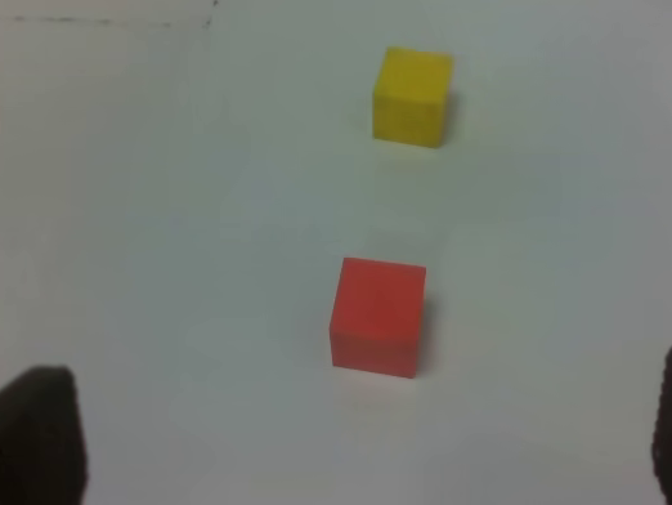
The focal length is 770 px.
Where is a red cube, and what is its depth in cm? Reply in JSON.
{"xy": [379, 316], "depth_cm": 35.7}
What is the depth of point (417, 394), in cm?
36.9
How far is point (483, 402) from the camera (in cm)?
36.5
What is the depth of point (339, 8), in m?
0.551
